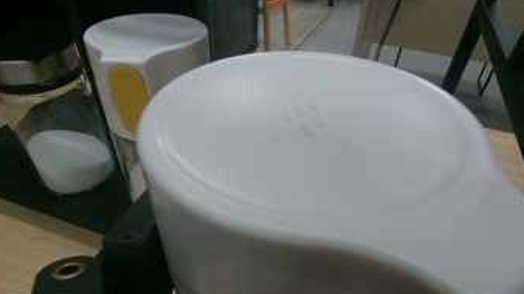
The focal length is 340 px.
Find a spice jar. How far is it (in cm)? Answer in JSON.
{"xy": [31, 65], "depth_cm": 19.6}
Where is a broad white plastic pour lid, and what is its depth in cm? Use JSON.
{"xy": [309, 147], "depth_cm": 5.2}
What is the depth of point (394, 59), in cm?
195.9
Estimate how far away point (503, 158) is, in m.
0.318
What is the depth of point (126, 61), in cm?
13.8
